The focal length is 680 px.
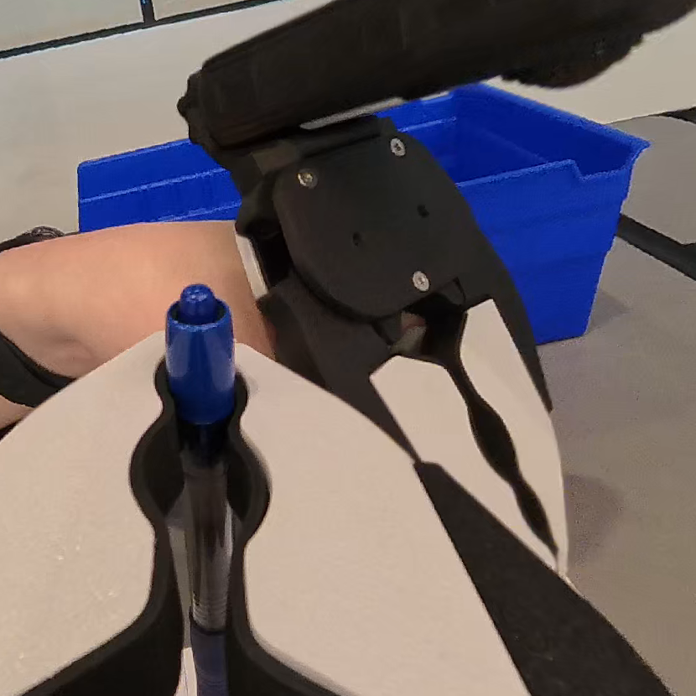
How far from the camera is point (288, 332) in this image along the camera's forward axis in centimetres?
17.0

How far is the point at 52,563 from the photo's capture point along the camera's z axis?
0.230 ft

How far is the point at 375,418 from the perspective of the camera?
17.3cm

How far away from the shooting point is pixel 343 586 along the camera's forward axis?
0.075 m

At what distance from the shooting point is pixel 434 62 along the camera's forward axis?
14.9 centimetres

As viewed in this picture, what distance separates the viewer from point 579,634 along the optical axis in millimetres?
76

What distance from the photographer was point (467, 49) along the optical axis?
145 mm

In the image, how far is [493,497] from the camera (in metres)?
0.191

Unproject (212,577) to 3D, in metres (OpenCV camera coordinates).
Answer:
(-0.028, 0.047, 0.129)

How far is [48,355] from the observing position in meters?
0.220
